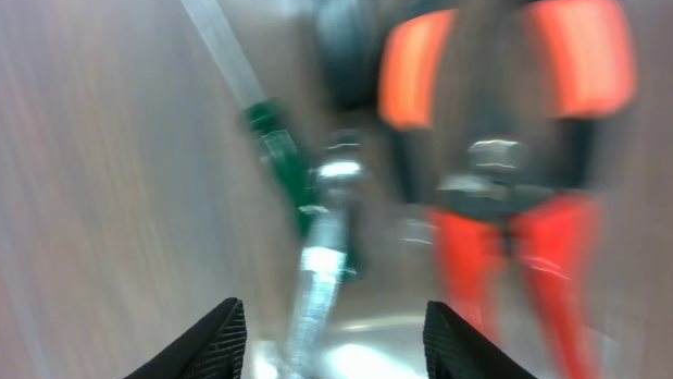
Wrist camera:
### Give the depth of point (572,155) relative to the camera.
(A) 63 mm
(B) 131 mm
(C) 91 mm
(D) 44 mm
(B) 131 mm

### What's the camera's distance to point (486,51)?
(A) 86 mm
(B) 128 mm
(B) 128 mm

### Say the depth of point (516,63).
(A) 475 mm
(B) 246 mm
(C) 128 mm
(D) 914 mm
(C) 128 mm

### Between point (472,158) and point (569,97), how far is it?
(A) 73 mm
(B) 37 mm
(B) 37 mm

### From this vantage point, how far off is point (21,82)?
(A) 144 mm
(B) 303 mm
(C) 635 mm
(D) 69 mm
(A) 144 mm

